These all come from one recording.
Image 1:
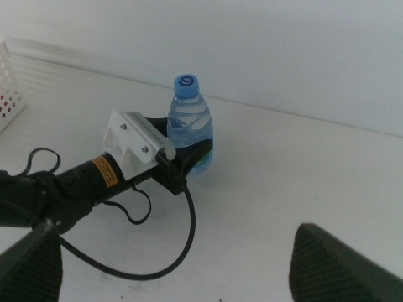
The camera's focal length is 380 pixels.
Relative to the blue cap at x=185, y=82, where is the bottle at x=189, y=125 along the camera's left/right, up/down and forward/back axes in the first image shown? 0.008m right, 0.049m down, 0.034m forward
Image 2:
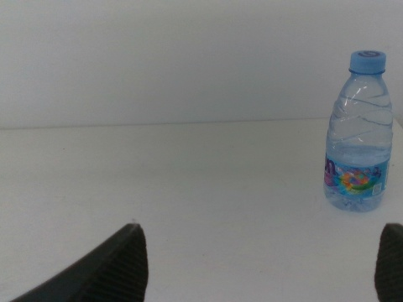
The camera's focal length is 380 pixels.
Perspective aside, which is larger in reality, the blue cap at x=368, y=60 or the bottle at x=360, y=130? the bottle
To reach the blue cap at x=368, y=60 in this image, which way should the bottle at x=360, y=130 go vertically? up
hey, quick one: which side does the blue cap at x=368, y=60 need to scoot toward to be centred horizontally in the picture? left
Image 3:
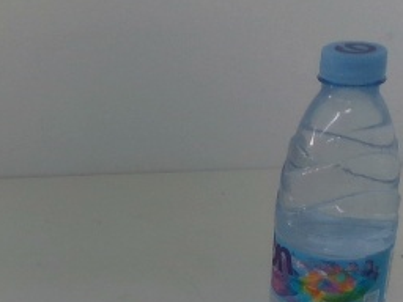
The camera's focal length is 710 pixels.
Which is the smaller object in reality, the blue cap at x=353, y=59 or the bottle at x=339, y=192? the blue cap
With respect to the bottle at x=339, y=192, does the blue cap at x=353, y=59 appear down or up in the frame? up
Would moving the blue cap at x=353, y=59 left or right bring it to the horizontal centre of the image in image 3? left
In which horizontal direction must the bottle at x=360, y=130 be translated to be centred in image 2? left
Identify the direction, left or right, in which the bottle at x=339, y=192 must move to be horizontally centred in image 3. left
